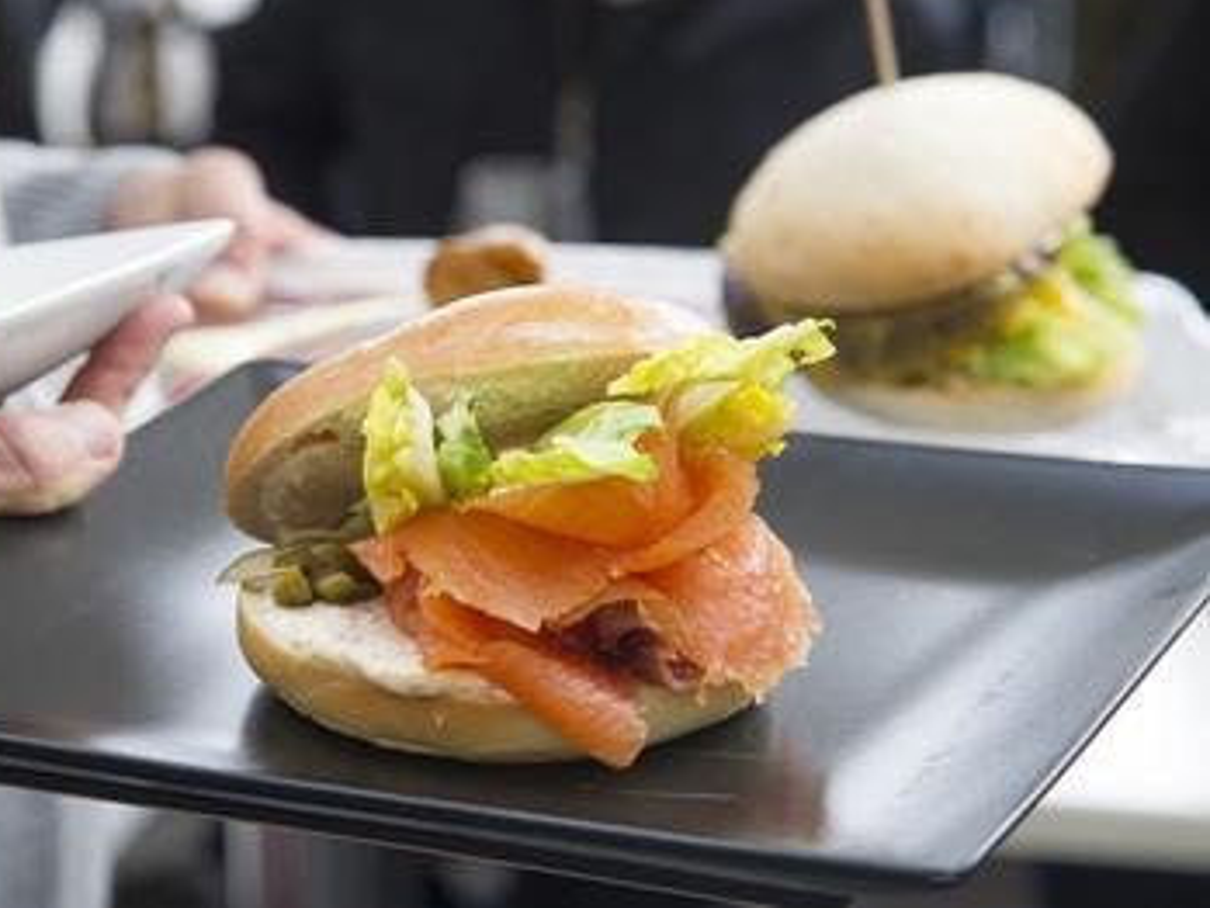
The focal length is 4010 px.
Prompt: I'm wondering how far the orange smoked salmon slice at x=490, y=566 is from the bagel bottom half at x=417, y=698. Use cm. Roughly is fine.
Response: About 3 cm.

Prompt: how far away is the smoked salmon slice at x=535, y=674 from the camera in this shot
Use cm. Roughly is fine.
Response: About 82 cm.

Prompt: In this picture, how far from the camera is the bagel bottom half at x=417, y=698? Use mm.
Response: About 828 mm.

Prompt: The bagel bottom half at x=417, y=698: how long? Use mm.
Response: About 103 mm.

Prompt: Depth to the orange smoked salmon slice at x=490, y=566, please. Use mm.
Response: About 834 mm.

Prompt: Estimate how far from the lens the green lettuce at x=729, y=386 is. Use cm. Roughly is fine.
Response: About 84 cm.

